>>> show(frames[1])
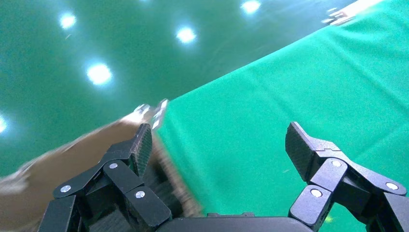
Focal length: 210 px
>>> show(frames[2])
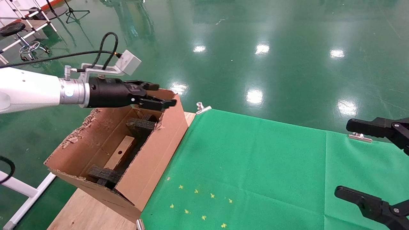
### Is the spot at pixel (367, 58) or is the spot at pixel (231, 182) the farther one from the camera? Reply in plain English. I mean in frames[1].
When the spot at pixel (367, 58) and the spot at pixel (231, 182) are compared by camera distance, the farther is the spot at pixel (367, 58).

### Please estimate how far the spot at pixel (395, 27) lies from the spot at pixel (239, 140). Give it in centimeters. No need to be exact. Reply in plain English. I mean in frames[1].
Measured point to point, the spot at pixel (395, 27) and the spot at pixel (239, 140) are 61 cm apart.

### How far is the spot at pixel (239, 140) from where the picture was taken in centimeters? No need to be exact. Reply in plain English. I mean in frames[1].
The spot at pixel (239, 140) sits 47 cm from the camera.

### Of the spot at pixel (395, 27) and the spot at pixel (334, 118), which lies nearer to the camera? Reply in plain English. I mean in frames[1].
Of the spot at pixel (334, 118) and the spot at pixel (395, 27), the one nearer the lens is the spot at pixel (334, 118).

